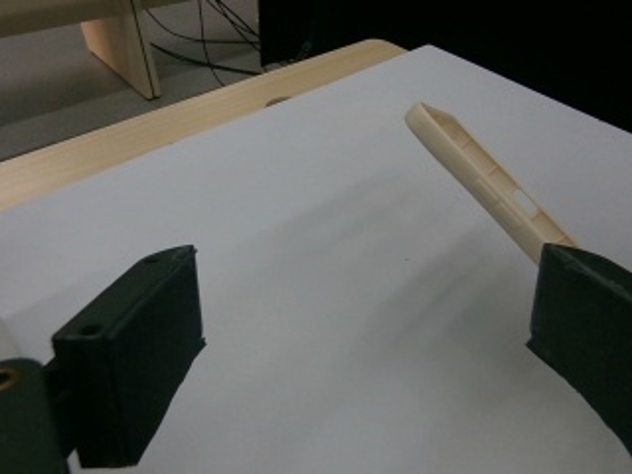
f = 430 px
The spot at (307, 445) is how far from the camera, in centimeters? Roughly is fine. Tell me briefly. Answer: In camera coordinates, the spot at (307, 445) has a depth of 23 centimeters.
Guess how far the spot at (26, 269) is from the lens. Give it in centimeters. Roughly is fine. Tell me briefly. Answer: Seen from the camera, the spot at (26, 269) lies at a depth of 30 centimeters.
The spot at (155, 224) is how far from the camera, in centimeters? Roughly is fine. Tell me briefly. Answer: The camera is separated from the spot at (155, 224) by 34 centimeters.
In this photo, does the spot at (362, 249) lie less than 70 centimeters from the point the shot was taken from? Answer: yes
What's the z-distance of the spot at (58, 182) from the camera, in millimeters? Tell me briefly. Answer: The distance from the camera to the spot at (58, 182) is 397 millimeters.
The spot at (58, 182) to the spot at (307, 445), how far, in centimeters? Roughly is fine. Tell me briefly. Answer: Measured in 3D, the distance from the spot at (58, 182) to the spot at (307, 445) is 33 centimeters.
